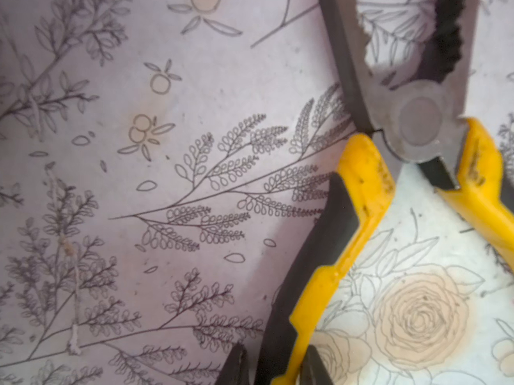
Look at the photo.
[INFO] claw alignment to the yellow pliers at 411,124: Right: 3 centimeters, up: 7 centimeters
[INFO] the yellow pliers at 411,124 along-axis offset from the fingertips: 1 centimeter
